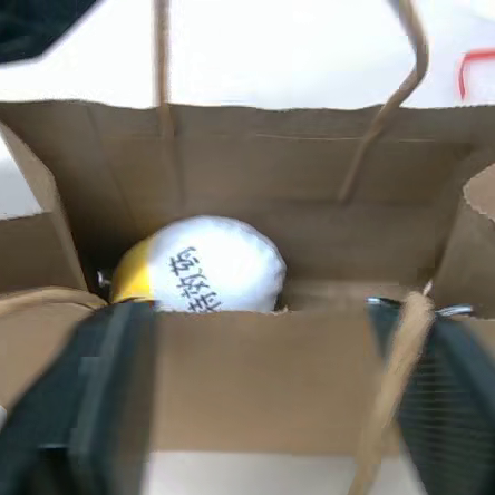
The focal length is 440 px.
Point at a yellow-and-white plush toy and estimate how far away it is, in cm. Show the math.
Location: (200, 273)
Opposite edges: (122, 259), (286, 269)
Size in pixels = sqrt((286 - 122)^2 + (269 - 259)^2) = 164 px
Physical size ≈ 8.4 cm
Distance = focal length * physical size / size in pixels = 440 * 8.4 / 164 = 22.5 cm
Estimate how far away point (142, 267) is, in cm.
21.5
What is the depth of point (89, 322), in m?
0.078
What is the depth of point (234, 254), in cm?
21.3
